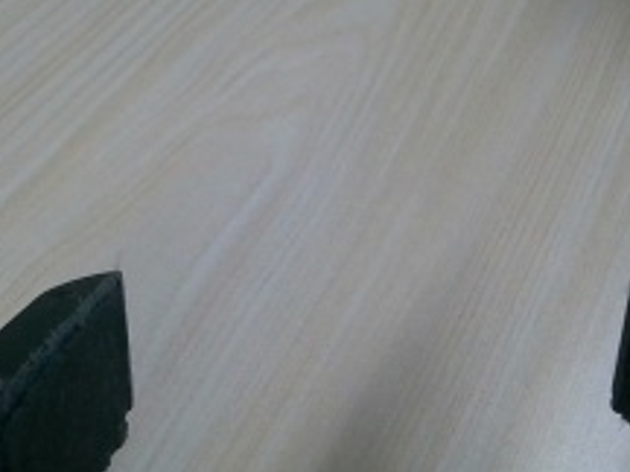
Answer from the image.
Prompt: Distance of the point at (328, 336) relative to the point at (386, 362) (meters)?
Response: about 0.017 meters

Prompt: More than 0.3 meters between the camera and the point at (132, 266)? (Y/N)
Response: N

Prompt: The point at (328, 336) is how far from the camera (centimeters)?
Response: about 17.1 centimeters

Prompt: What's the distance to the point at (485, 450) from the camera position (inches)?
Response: about 6.2 inches

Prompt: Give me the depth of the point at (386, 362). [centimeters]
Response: about 16.8 centimeters

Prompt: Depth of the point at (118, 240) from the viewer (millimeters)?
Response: about 183 millimeters

